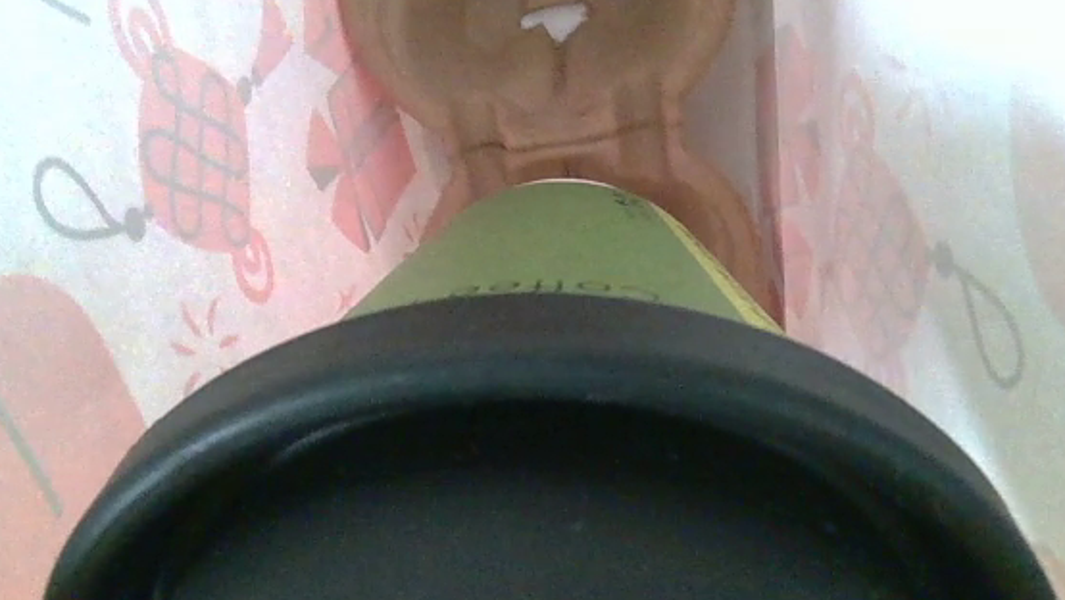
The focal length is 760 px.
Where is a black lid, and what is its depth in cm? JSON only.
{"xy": [464, 524], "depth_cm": 5.5}
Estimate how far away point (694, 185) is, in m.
0.157
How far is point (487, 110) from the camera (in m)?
0.152
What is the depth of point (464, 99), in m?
0.151
